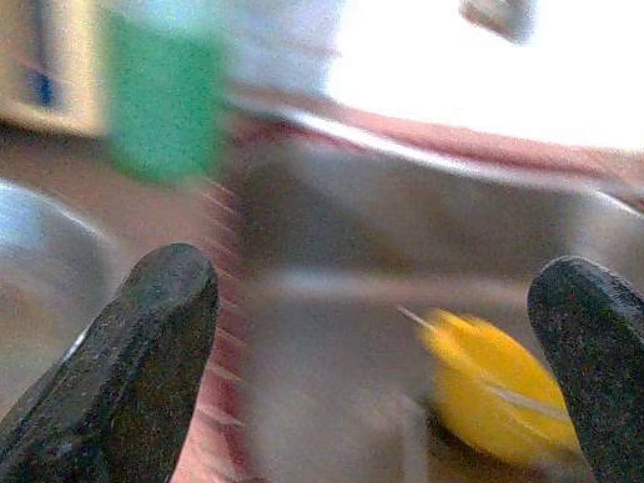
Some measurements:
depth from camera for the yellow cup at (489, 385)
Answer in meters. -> 0.343 meters
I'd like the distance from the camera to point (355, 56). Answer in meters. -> 0.439 meters
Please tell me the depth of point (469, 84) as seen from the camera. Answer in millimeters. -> 472 millimeters
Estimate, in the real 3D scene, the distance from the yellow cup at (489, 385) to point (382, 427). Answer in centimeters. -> 8.2 centimeters
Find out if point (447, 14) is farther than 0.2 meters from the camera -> Yes
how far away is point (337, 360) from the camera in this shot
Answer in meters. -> 0.394 meters
